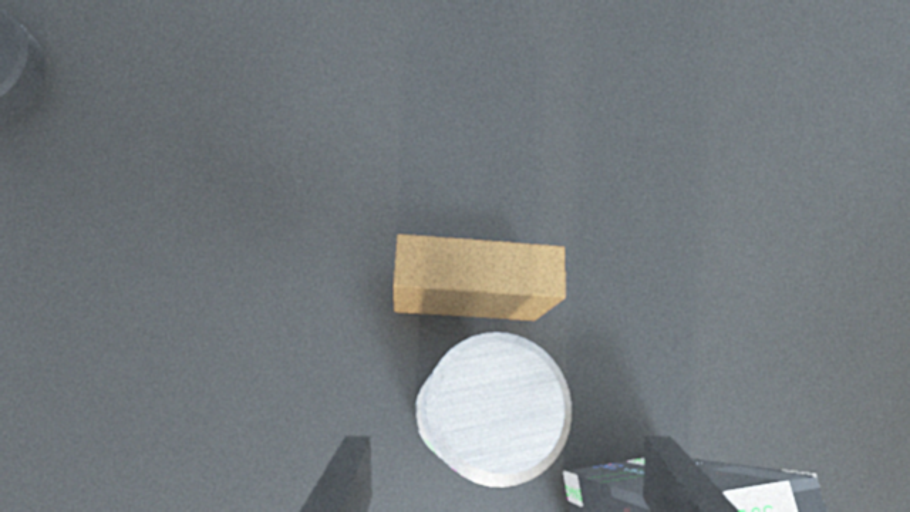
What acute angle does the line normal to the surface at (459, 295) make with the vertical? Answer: approximately 88 degrees
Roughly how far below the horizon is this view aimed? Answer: approximately 72 degrees
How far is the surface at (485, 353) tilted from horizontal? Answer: approximately 0 degrees
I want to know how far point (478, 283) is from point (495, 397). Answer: approximately 9.0 cm
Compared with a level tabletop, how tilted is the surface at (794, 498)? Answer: approximately 0 degrees
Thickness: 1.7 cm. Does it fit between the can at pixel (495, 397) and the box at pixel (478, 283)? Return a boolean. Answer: true
